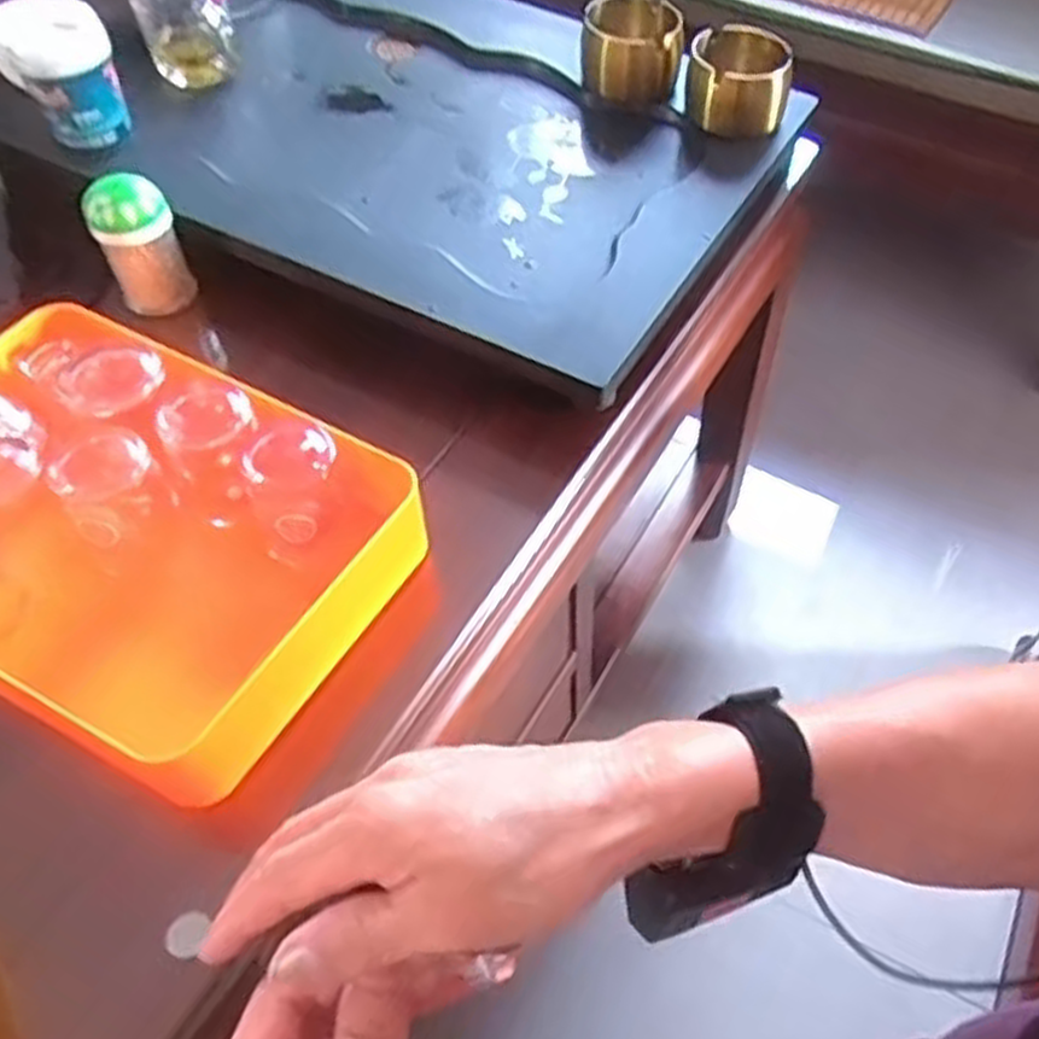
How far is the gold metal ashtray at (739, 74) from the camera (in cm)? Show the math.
Endpoints: (739, 23), (739, 140)
Actual span ≈ 9.0 cm
Span in the image = 140 − 23 = 117 px
Focal length ≈ 960 px
Depth = focal length × actual span ÷ span in the image = 960 × 9.0 ÷ 117 = 73.8 cm
